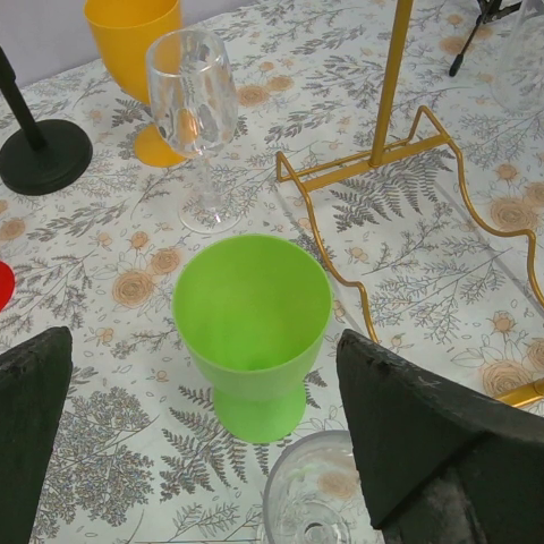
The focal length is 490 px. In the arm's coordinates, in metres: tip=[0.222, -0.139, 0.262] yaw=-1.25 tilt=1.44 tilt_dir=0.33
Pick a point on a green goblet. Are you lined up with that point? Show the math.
Green goblet: at (252, 307)
Where the gripper would land if lowered vertically: (242, 485)
Offset right in the image ≈ 0.016 m
Offset up in the image ≈ 0.089 m
Image right, in the arm's axes = (cos(yaw), sin(yaw)) = (cos(-1.25), sin(-1.25)) = (0.315, -0.949)
Image up, in the arm's axes = (-sin(yaw), cos(yaw)) = (0.949, 0.315)
Move = offset right × image right + offset up × image up = 0.016 × (0.315, -0.949) + 0.089 × (0.949, 0.315) = (0.090, 0.013) m
Target = tip + move = (0.222, -0.139) + (0.090, 0.013) = (0.312, -0.126) m
Distance to move = √(0.090² + 0.013²) = 0.091 m
Lined up (within 0.02 m)? 0.091 ≥ 0.02, so no
